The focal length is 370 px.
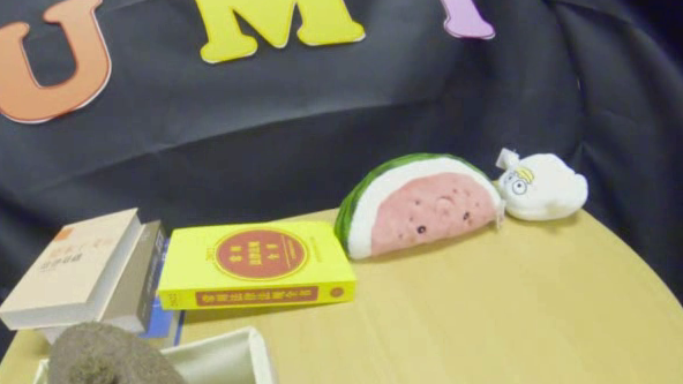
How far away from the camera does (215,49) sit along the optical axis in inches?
27.32

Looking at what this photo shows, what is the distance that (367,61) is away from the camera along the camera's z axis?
801 mm

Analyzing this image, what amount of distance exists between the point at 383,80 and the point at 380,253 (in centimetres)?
47.0

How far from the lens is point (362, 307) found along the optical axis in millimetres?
488

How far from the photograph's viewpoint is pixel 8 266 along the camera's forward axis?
63.2cm

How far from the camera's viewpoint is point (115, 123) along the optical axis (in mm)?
669

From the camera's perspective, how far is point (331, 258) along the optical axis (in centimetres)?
52.8

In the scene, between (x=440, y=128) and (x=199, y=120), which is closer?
(x=199, y=120)

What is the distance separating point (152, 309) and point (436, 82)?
83.1 centimetres

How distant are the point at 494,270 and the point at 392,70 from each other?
20.86 inches

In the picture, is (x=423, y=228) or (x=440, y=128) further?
(x=440, y=128)

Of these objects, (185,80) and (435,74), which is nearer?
(185,80)

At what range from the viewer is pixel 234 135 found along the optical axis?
762mm

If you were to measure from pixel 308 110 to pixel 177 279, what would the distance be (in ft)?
1.68

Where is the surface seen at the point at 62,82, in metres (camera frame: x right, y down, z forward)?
(-0.534, -0.312, 0.597)

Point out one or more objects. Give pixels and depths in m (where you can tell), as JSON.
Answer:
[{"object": "yellow book", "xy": [256, 264], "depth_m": 0.491}, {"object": "beige book", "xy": [77, 268], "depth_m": 0.411}, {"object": "watermelon-slice plush", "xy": [418, 204], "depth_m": 0.576}, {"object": "small white plush toy", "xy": [542, 186]}]

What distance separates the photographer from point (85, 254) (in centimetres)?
44.5

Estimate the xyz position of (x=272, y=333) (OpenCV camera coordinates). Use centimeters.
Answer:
(-8.2, 20.7, 43.8)
